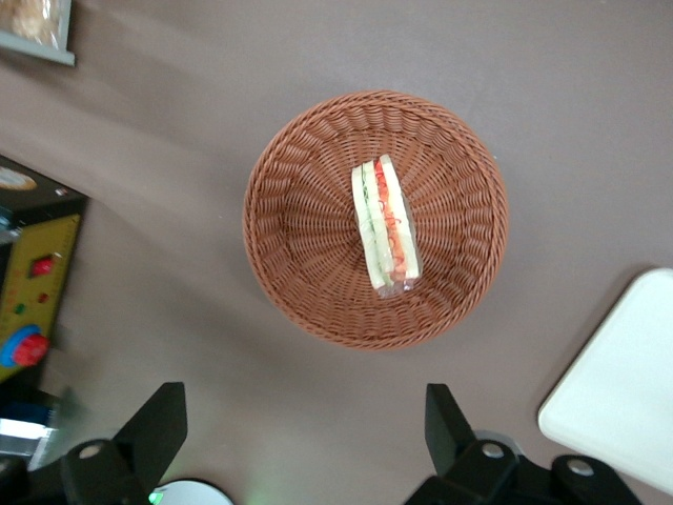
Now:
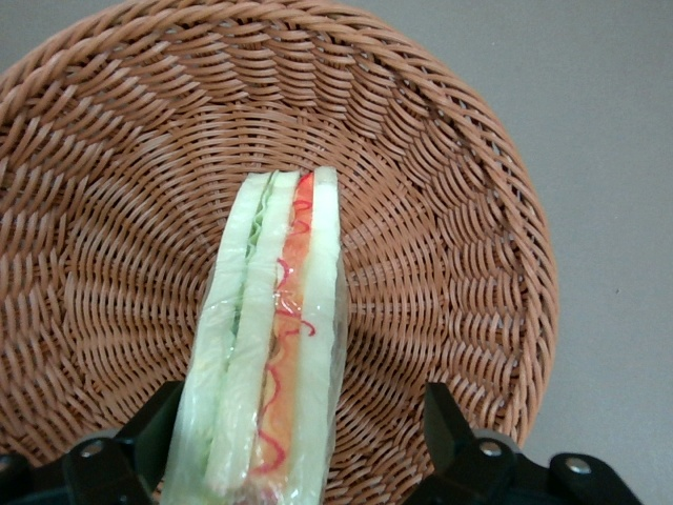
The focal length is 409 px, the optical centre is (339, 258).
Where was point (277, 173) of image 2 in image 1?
[364, 165]
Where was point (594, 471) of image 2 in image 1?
on the gripper
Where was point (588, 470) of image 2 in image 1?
on the gripper
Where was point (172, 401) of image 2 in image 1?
on the gripper
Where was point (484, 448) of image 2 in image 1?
on the gripper
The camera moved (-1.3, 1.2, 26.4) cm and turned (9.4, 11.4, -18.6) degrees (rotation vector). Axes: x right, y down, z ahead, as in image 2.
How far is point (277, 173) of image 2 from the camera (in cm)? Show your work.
Match in image 1: (364, 165)
Lens distortion: small
With the camera's turn undone = (364, 165) rotated by (-9.4, -11.4, 18.6) degrees = (301, 232)
Disparity in y = 232 - 173 = 59 px
Pixels from centre = 232 - 258 = -26 px
Depth = (focal length · move down - pixels from centre · move ahead) / disparity = (409 · 1.2 - (-26) · 26.4) / 59 = (490.8 - (-686.4)) / 59 = 1177.2 / 59 = 20.0 cm
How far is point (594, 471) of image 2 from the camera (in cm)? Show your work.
Match in image 1: it moves with the camera, so can't triangulate
Depth ≈ 9.3 cm
